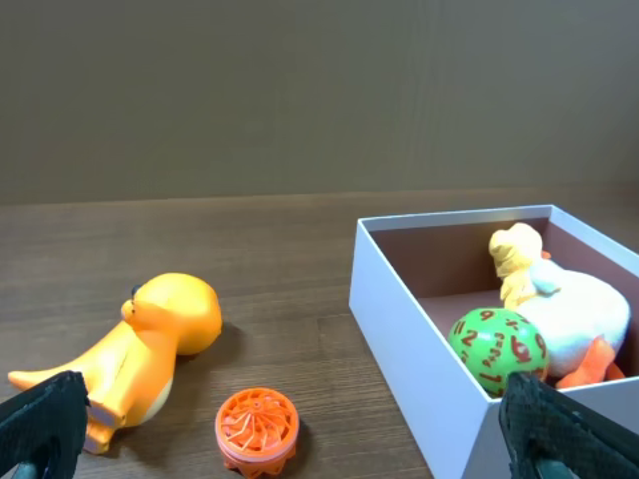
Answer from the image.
**Question:** If the gripper were to line up with the box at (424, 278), would it shift left or right?
**Answer:** right

**Question:** If the gripper were to line up with the green ball, would it shift left or right?
**Answer:** right

**Question:** How far ahead of the fingertips is the green ball, measured along the gripper's pointing direction (cm)? Just the number.
**Answer:** 15.0

